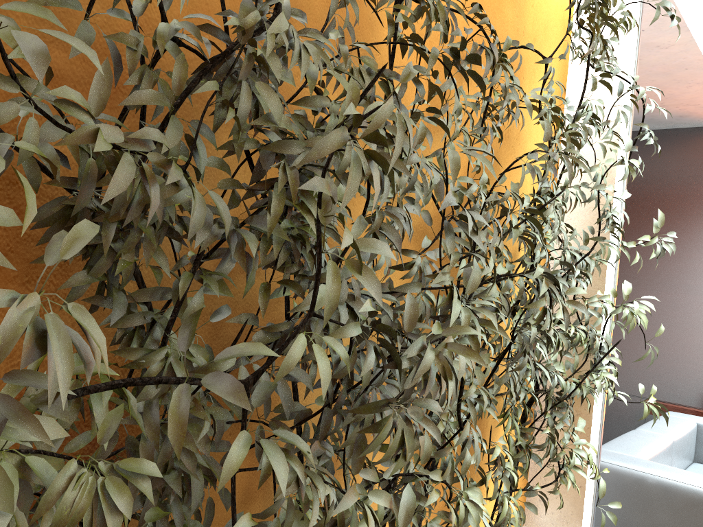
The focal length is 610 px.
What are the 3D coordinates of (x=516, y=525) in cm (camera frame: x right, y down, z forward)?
(49, 77, 180)

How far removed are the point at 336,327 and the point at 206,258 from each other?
28cm

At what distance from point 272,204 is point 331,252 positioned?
1.11ft

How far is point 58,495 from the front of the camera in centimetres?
64

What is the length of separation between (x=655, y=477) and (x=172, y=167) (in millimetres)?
2837

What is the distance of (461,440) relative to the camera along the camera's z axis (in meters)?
1.40

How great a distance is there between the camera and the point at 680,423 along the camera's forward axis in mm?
4060

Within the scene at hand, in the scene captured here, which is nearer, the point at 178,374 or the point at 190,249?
the point at 178,374

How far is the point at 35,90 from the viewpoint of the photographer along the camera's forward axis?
75 centimetres

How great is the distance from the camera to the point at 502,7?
7.27 feet

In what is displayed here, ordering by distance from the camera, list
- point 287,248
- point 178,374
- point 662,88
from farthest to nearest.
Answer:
point 662,88
point 287,248
point 178,374

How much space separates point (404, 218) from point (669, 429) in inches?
138

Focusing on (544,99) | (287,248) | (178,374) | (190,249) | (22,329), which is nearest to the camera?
(22,329)

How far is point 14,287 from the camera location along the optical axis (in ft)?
3.23

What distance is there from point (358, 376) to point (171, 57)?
76 centimetres

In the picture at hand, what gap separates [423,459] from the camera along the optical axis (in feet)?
4.21

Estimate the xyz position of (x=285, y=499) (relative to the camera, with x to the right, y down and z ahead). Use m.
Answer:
(-0.11, 0.40, 1.02)

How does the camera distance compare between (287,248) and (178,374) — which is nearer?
(178,374)

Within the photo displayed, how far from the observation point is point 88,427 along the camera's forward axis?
3.61 ft

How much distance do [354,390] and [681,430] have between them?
344cm

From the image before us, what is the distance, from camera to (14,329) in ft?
1.69

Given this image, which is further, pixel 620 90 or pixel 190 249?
pixel 620 90

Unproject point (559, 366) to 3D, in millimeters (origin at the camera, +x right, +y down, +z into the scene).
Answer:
(726, 361, 2128)
